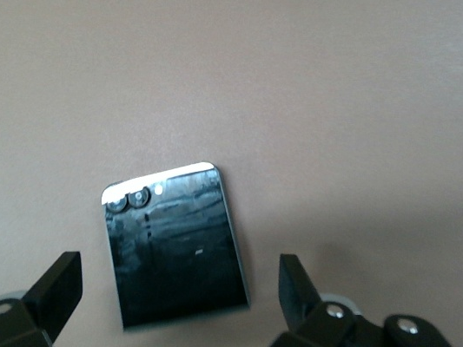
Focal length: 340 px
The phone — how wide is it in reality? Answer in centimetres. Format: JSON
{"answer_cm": 7.3}
